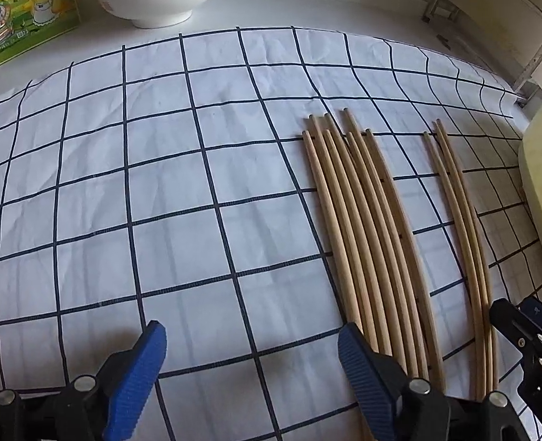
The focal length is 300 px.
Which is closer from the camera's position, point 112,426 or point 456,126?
point 112,426

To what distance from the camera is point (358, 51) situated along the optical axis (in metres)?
0.233

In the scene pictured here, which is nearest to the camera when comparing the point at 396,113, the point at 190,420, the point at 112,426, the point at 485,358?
the point at 112,426

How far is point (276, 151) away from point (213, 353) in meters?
0.121

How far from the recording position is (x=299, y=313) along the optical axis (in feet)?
0.450

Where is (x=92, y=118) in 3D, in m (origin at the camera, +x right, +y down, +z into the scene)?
(-0.123, -0.075, 0.172)

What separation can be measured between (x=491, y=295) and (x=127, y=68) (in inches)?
12.26

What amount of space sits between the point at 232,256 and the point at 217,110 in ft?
0.340

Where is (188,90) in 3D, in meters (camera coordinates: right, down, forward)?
(-0.057, -0.095, 0.192)

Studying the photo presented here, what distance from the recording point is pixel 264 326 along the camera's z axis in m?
0.132

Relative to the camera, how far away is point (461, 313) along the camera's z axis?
15.2 cm

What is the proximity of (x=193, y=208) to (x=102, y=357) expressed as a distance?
0.090 metres

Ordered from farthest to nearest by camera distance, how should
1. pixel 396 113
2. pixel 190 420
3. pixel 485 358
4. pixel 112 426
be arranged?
pixel 396 113, pixel 485 358, pixel 190 420, pixel 112 426

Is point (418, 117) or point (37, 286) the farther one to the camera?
point (418, 117)

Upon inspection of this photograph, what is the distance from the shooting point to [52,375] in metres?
0.101

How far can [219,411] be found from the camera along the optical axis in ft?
0.361

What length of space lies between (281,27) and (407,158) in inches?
5.95

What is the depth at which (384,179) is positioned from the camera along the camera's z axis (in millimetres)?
184

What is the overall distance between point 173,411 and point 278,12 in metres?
0.388

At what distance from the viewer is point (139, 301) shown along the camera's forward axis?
0.127 metres

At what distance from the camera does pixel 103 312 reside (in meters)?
0.121

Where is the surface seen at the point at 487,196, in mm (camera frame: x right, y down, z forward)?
(186, -26, 204)
